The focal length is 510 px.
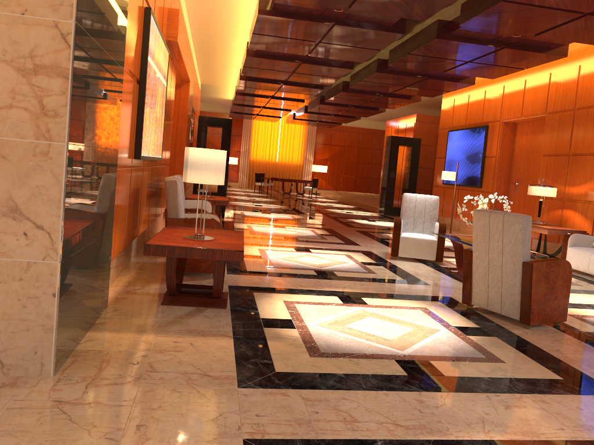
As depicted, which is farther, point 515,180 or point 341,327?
point 515,180

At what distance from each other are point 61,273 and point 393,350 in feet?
7.07

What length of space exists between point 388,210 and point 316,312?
1220 centimetres

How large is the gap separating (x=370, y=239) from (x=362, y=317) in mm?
5490

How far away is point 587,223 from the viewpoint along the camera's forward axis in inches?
334

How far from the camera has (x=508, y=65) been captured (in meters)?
8.86

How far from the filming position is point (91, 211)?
10.3ft

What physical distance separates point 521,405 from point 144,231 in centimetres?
499

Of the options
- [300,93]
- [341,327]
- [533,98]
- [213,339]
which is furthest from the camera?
[300,93]

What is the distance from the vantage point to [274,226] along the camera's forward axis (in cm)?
1034

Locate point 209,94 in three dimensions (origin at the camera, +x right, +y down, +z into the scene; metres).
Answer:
(-3.91, -4.80, 22.88)

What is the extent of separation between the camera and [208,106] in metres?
26.4

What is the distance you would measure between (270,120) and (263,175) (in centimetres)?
256

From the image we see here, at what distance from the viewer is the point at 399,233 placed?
7.42 m

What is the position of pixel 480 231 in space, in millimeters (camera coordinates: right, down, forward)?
(1666, 268, 4665)

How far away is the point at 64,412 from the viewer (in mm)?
2289

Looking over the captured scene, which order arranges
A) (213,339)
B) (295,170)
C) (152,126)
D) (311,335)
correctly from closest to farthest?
(213,339) < (311,335) < (152,126) < (295,170)

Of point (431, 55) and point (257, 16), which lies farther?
point (431, 55)

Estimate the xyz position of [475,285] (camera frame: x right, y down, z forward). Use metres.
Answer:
(1.66, 0.78, 4.77)

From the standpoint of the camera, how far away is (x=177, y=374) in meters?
2.80

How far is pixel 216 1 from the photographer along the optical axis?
31.6 ft

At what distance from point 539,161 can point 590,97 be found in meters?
2.07

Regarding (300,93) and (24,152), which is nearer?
(24,152)
